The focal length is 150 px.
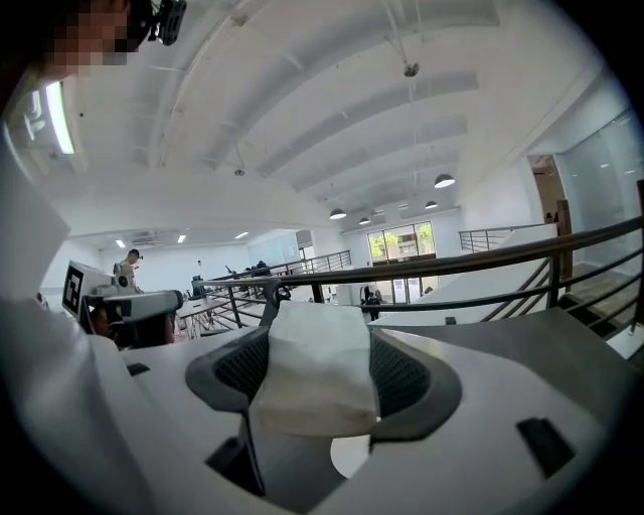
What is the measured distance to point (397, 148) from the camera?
11.621 feet

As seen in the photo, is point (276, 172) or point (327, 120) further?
point (276, 172)

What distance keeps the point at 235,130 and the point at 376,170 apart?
169.79 inches

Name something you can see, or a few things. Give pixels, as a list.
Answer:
- white folded tissue (317,383)

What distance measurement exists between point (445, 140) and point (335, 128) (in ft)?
10.536

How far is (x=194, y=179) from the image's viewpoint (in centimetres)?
270.5

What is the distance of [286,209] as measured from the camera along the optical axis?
4952mm

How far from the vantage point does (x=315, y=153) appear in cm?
369.0

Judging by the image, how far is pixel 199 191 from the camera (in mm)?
2850

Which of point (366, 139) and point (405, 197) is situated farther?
point (405, 197)

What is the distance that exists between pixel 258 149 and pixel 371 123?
2.738 m

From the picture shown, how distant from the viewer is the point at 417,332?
1.843ft

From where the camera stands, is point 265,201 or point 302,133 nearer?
point 302,133

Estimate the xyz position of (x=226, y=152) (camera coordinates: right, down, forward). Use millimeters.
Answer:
(-2031, -2221, 2589)

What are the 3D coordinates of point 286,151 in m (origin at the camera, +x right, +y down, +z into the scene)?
(-0.902, -2.674, 3.404)

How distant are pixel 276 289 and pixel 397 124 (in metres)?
4.340

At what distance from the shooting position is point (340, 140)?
328.1 centimetres

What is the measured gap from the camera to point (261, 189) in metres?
4.184
